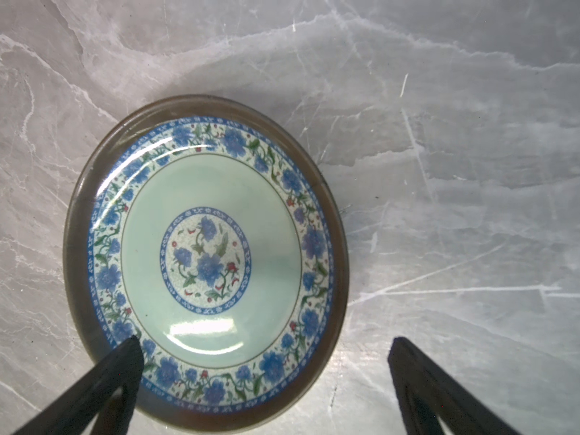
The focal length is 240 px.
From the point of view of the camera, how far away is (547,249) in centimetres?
14.0

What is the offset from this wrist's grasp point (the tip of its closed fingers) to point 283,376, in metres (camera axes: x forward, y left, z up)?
(0.020, -0.006, -0.021)

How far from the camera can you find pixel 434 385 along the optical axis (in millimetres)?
76

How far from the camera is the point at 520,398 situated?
14.8 cm

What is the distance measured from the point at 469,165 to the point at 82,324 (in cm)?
22.6

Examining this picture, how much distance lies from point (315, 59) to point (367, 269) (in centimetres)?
11.9

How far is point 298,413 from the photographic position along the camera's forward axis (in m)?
0.160

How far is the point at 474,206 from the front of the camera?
0.141 metres

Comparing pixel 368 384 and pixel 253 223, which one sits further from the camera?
pixel 368 384

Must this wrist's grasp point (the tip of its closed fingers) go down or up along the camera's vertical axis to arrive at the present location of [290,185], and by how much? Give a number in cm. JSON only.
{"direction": "up", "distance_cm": 6.2}

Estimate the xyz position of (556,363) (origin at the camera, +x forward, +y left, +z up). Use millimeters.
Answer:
(144, -140, -72)

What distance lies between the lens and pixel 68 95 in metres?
0.160

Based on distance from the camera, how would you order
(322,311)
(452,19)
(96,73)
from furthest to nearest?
(96,73), (452,19), (322,311)

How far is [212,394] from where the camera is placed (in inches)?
4.87

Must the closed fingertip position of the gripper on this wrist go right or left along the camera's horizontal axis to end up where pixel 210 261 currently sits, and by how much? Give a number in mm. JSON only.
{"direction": "left", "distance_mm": 34}

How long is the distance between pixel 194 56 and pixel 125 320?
0.157 metres

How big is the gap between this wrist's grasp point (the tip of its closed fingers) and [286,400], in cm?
3.3

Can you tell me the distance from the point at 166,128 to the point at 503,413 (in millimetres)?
234

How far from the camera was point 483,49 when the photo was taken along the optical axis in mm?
135

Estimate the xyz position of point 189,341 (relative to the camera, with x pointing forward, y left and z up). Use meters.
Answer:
(0.131, 0.056, -0.064)

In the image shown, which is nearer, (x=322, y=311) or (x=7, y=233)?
(x=322, y=311)

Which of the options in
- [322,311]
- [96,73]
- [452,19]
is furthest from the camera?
[96,73]

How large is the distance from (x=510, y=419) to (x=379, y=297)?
0.301 feet

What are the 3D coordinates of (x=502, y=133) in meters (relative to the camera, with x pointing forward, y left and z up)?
(0.137, -0.111, 0.041)

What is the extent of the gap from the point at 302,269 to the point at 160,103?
103 millimetres

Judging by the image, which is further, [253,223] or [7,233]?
[7,233]

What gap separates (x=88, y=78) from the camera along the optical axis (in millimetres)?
157
